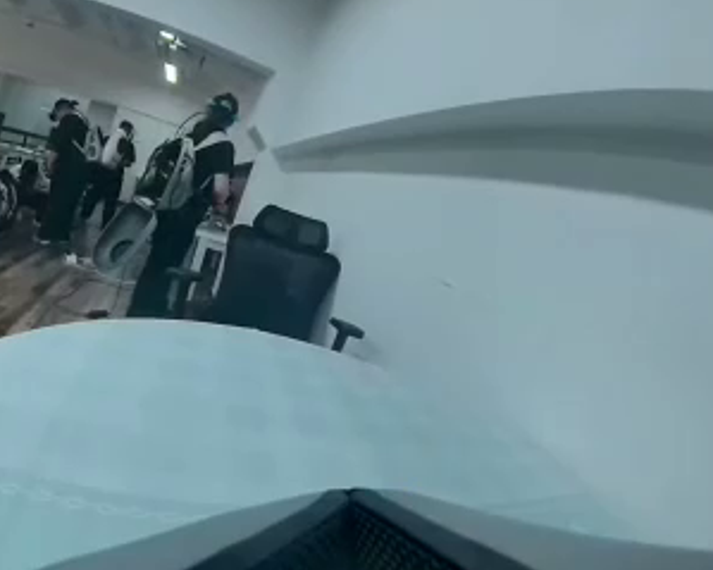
Give the depth of the point at (268, 125) relative to the camera. Report lengths in centimetres. Just the number.
Answer:
291.3
Judging from the image, how far is the point at (46, 361) from the point at (268, 125) (centimetres)? Just the number.
Answer:
297.4
Along the viewing direction, how far away is the point at (20, 356) (centimetres)? Just the number.
Answer:
32.8
I need the actual distance from the point at (339, 5) to the point at (552, 22), not the on-screen one. Report lengths in centimetres. Just the number.
Answer:
233.9
Let me know the depth of the point at (552, 22). Report lengths in centimetres. Just the number.
Answer:
76.4
Which one is closer to the lens, the point at (480, 175) or the point at (339, 5), in this image?
Answer:
point at (480, 175)
Which would the camera see as farther away: the point at (46, 361) or the point at (275, 165)?
Answer:
point at (275, 165)
